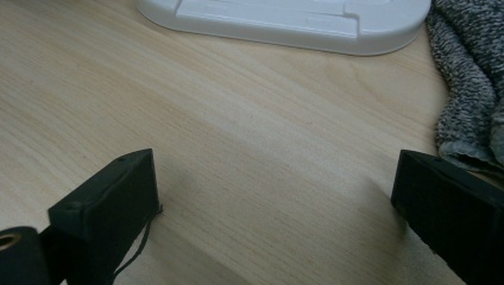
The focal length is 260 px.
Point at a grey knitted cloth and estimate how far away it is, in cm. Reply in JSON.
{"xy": [470, 83], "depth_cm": 11.1}
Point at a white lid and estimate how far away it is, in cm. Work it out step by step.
Pixel: (285, 18)
Endpoints: (167, 27), (419, 27)
Span in the image = 419 - 167 = 252 px
Real span ≈ 13.2 cm
Depth = focal length × real span / span in the image = 260 × 13.2 / 252 = 13.6 cm
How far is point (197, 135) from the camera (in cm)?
11.3
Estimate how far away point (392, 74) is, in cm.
12.9
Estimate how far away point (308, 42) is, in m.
0.13
